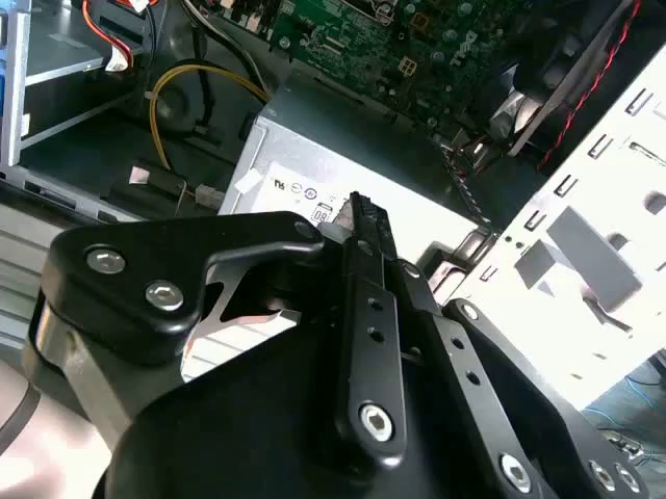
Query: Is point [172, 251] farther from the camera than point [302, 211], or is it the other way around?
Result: point [302, 211]
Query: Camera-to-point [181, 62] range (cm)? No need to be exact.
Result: 29 cm
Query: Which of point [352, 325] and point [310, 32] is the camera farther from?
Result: point [310, 32]
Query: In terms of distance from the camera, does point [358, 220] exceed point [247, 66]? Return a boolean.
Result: false
